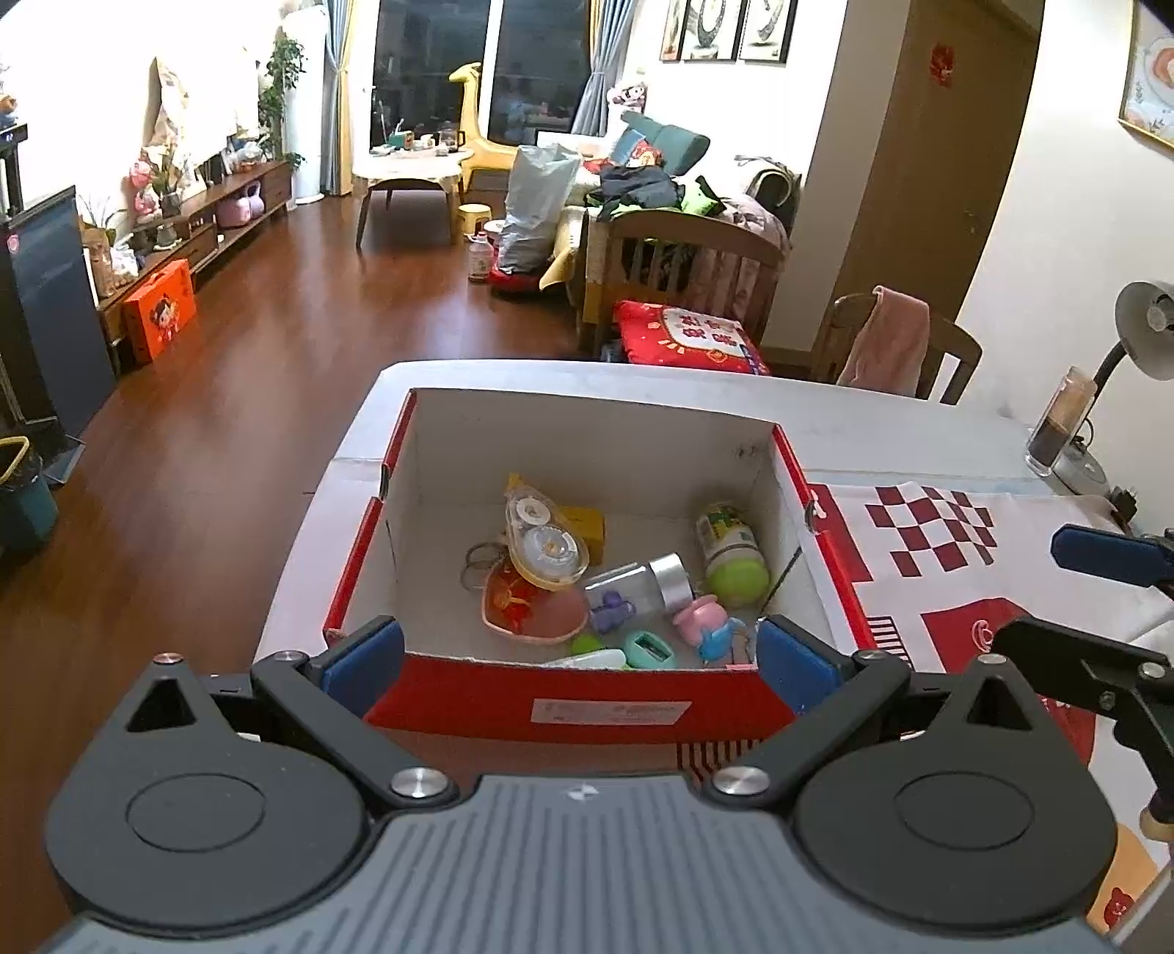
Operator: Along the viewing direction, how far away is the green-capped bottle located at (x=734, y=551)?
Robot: 39.0 cm
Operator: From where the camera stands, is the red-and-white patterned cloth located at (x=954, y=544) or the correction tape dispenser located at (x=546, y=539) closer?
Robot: the correction tape dispenser
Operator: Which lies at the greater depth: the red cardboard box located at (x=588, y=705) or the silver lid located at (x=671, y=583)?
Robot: the silver lid
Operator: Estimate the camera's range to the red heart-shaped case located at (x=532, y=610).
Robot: 35.4 cm
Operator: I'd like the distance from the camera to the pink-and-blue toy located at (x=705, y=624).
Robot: 35.9 cm
